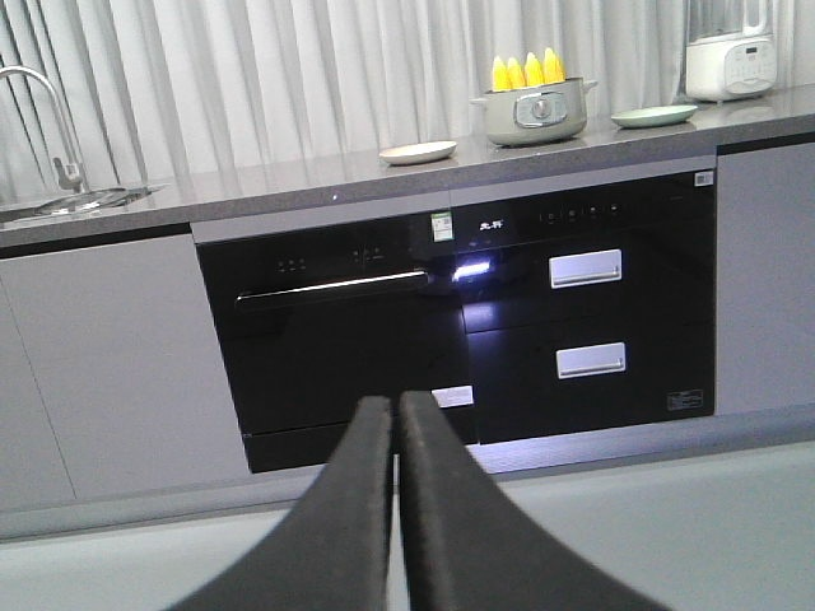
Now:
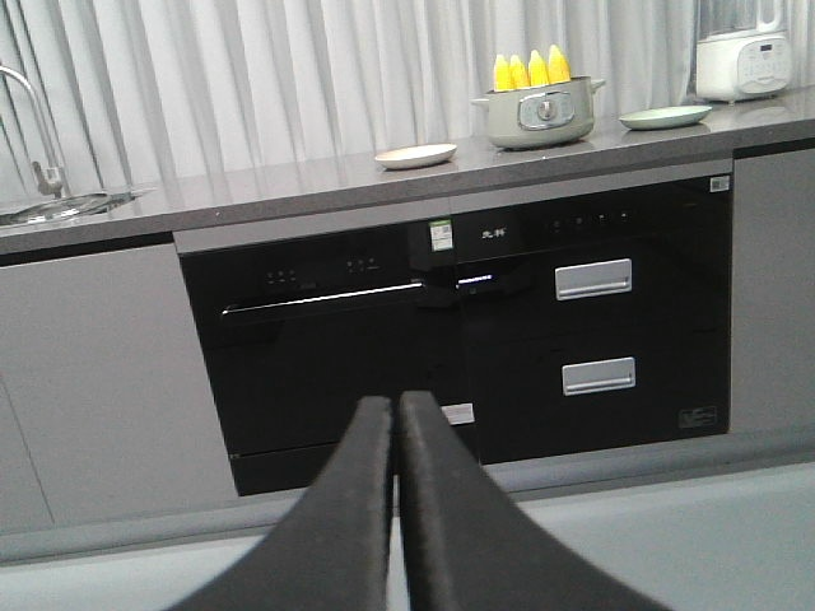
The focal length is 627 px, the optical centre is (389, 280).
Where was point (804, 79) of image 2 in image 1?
[790, 80]
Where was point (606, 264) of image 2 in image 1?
[598, 254]
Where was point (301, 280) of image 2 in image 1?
[310, 269]
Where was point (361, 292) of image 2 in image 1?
[366, 279]
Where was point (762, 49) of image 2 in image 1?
[748, 51]
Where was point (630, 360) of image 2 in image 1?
[621, 346]
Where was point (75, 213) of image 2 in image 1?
[96, 206]
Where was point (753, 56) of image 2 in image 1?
[739, 58]
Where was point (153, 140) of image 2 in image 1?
[167, 138]
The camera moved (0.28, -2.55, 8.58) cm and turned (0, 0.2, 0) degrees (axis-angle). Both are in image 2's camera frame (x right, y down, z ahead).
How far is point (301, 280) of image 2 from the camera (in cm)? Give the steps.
Same point in image 1: (310, 269)
Lens distortion: small
Corrected for the turn = (310, 269) rotated by (0, -0.2, 0) degrees = (308, 269)
Disparity in y = 269 - 280 = -11 px
Pixels from centre = 269 - 280 = -11 px
Depth = (focal length * move down - pixels from centre * move ahead) / disparity = (627 * (-2.55) - (-11) * 8.58) / (-11) = (-1598.85 - (-94.38)) / (-11) = -1504.47 / (-11) = 136.8 cm
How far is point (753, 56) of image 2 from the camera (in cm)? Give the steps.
Same point in image 1: (739, 58)
Lens distortion: small
Corrected for the turn = (739, 58) rotated by (0, -0.2, 0) degrees = (736, 58)
Disparity in x = 736 - 753 = -17 px
Pixels from centre = 736 - 389 = 347 px
Depth = (focal length * move right - pixels from centre * move ahead) / disparity = (627 * 0.28 - 347 * 8.58) / (-17) = (175.56 - 2977.26) / (-17) = -2801.7 / (-17) = 164.8 cm
